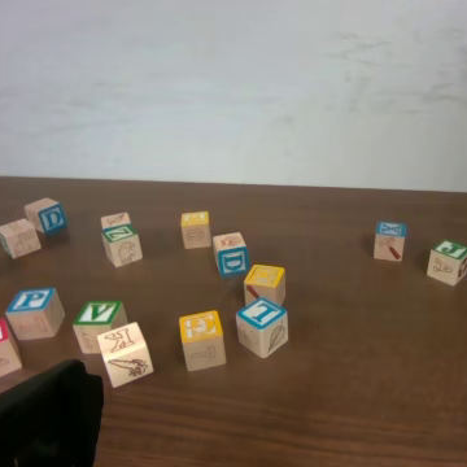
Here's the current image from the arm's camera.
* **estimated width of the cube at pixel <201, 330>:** 30 millimetres
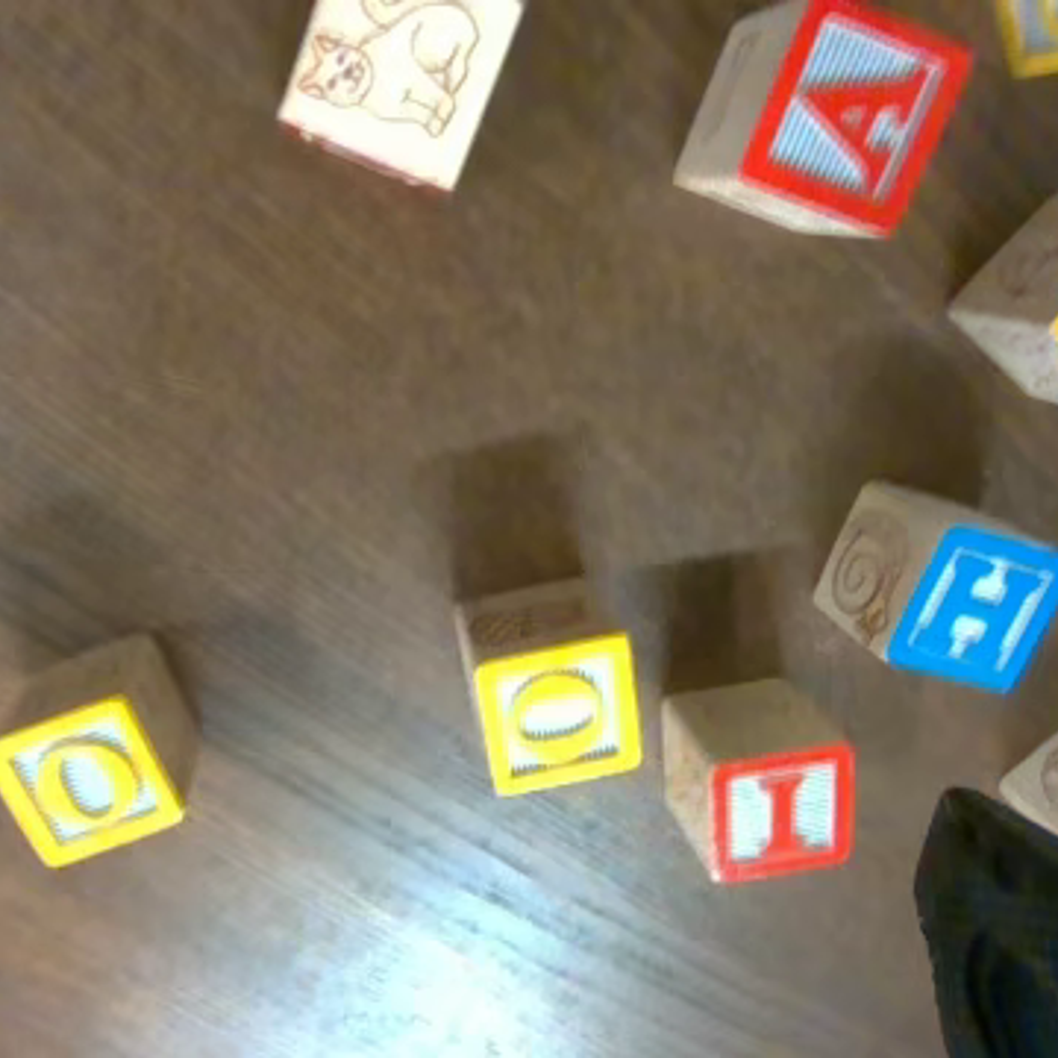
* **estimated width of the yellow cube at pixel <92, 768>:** 41 millimetres
